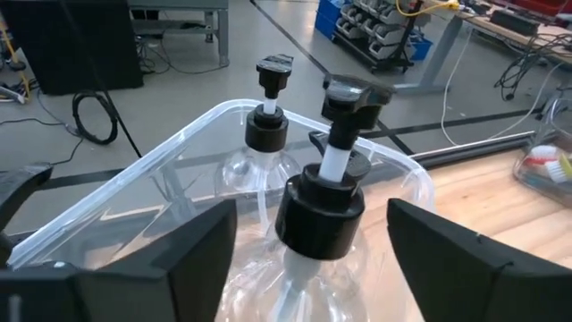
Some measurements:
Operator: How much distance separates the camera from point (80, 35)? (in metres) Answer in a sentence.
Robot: It's roughly 1.75 metres from the lens.
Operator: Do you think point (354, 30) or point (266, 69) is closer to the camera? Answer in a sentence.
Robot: Pretty sure it's point (266, 69).
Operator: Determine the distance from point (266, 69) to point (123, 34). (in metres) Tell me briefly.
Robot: approx 2.13 metres
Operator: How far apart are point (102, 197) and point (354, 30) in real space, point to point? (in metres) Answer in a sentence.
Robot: I'd say 3.37 metres.
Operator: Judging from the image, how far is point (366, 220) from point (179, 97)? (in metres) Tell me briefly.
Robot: Just about 2.01 metres.
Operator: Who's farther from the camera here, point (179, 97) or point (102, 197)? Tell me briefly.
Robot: Looks like point (179, 97).
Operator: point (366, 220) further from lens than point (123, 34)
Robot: no
